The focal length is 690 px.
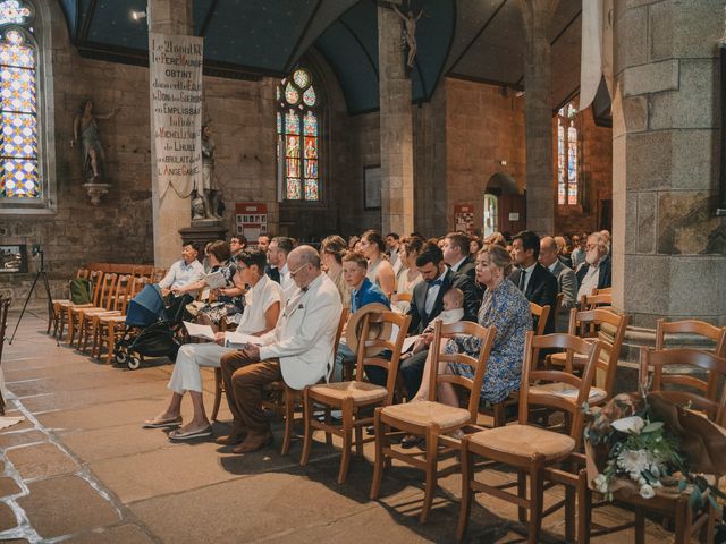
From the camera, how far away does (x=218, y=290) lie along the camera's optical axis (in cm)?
744

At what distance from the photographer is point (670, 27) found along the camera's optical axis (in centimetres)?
440

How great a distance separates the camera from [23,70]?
14.1 meters

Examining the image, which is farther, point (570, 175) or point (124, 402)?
point (570, 175)

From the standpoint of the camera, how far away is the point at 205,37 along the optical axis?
15.3 metres

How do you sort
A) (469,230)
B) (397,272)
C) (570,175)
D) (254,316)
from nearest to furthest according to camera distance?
(254,316) → (397,272) → (469,230) → (570,175)

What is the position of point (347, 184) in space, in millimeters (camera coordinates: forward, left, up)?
(21281, 470, 2698)

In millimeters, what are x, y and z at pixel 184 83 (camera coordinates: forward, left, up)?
(8656, 2230, 2358)

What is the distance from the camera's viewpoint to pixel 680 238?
4.45 meters

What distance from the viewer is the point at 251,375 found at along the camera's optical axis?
461cm

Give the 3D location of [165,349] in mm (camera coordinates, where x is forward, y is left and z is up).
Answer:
(7699, 2198, -863)

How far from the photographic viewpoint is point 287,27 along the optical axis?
1599 centimetres

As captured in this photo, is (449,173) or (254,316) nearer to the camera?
(254,316)

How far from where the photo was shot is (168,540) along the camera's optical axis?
3293 mm

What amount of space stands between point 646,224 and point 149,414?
4.03 metres

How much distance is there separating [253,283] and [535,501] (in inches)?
117

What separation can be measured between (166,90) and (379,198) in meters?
12.5

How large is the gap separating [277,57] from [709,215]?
13739mm

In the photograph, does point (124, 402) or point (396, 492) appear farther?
point (124, 402)

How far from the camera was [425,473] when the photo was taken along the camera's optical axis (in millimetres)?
3807

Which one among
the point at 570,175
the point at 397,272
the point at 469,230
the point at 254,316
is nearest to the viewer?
the point at 254,316

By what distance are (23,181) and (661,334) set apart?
44.5 ft

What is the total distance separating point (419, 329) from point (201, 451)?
6.40 ft
